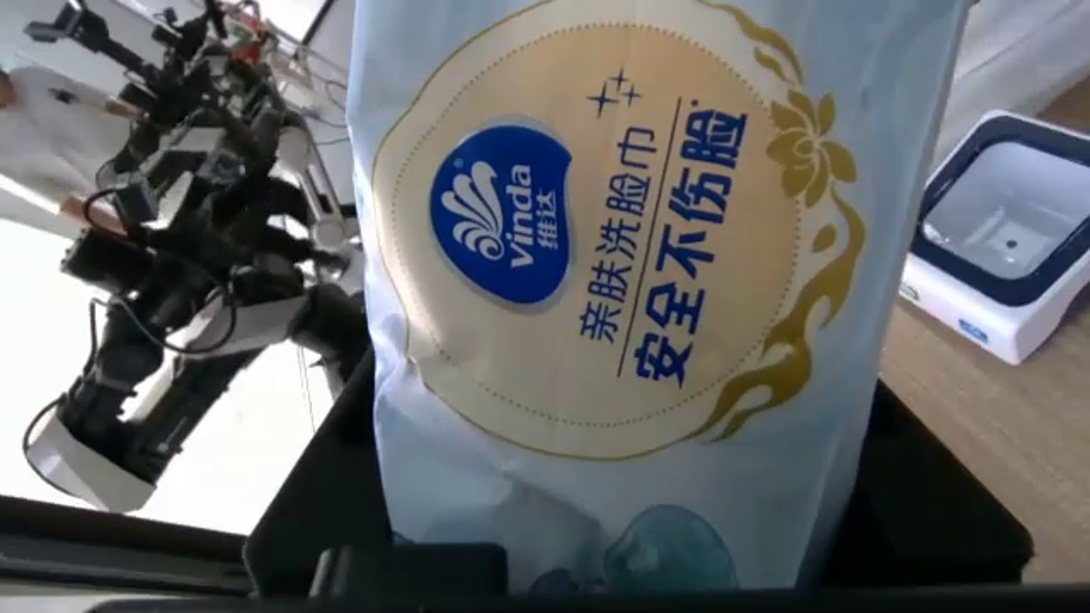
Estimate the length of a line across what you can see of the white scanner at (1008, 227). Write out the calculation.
Real span ≈ 13.1 cm
Edge pixels: (978, 343), (1038, 119)
Span in pixels = √((1038 − 978)² + (343 − 119)²) = 232 px
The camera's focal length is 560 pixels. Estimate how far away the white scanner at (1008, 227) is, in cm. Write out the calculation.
Distance = focal length × real span ÷ span in pixels = 560 × 13.1 ÷ 232 = 31.6 cm
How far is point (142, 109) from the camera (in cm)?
112.6
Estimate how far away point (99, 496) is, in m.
0.574
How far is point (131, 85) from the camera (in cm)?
111.0
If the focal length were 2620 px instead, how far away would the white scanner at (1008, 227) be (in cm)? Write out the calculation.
Distance = focal length × real span ÷ span in pixels = 2620 × 13.1 ÷ 232 = 147.9 cm
